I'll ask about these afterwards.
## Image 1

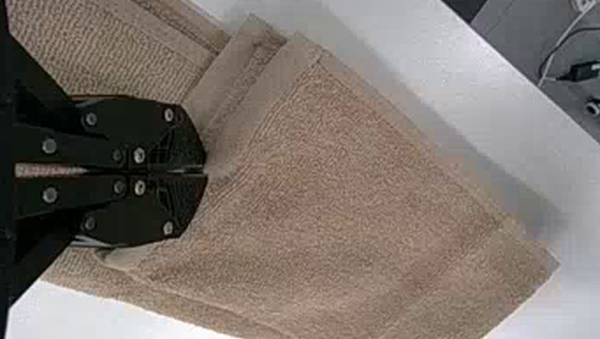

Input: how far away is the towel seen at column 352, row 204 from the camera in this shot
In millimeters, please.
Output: 235
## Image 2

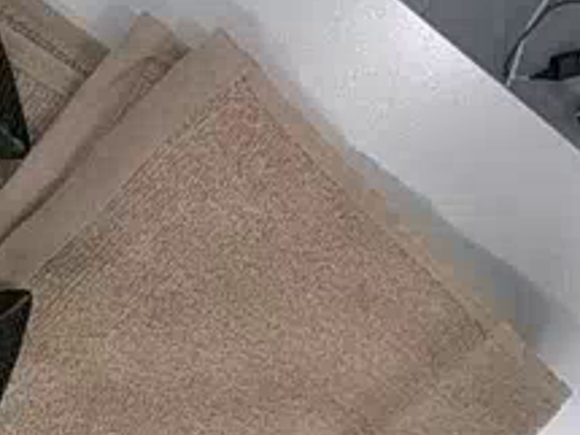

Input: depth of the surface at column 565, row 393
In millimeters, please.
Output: 320
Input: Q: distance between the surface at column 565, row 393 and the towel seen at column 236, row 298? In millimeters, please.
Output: 195
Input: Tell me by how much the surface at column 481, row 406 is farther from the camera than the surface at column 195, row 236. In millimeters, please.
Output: 92
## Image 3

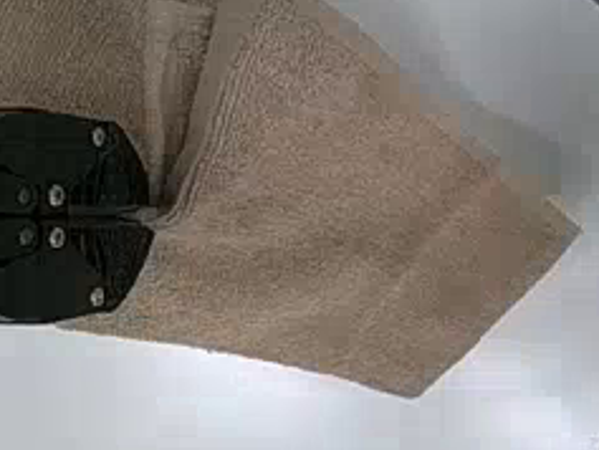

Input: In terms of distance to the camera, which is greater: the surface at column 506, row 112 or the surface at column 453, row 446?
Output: surface at column 453, row 446
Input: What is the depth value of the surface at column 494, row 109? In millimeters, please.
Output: 314
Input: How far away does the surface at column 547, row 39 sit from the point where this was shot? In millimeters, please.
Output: 298
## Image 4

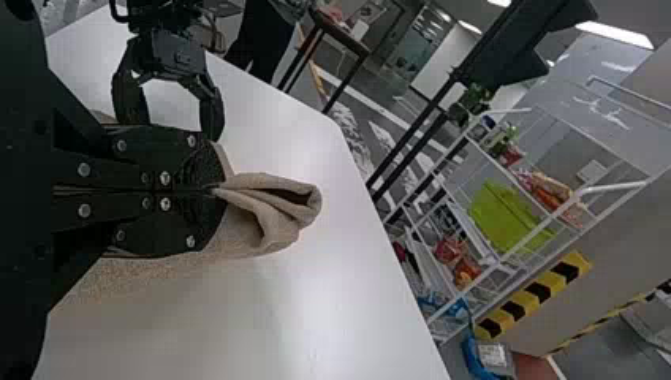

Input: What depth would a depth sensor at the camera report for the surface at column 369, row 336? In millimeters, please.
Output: 419
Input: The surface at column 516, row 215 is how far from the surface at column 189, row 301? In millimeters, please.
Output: 1514
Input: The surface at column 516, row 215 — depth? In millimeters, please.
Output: 1517
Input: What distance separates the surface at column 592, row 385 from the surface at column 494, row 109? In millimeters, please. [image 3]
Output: 364
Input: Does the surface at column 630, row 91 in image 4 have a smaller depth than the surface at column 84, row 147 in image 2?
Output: no
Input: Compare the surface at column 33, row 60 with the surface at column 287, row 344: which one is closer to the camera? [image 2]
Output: surface at column 33, row 60
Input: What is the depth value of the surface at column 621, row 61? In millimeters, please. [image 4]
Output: 2306
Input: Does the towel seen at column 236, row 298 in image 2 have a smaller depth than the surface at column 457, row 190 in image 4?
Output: yes
